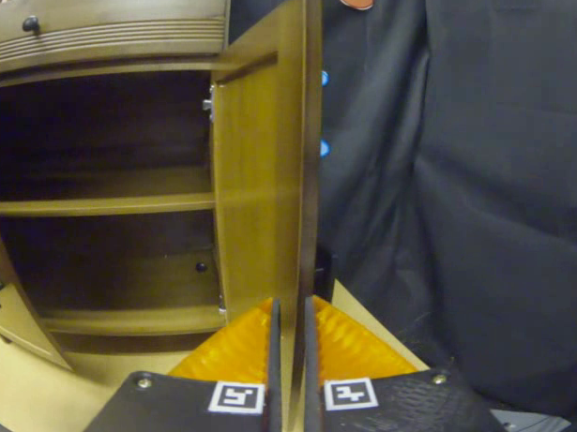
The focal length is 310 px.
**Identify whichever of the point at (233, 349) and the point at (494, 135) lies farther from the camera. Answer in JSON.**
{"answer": "point at (494, 135)"}

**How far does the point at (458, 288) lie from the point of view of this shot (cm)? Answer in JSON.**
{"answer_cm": 73.8}

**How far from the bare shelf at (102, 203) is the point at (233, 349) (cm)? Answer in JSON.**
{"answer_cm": 33.0}

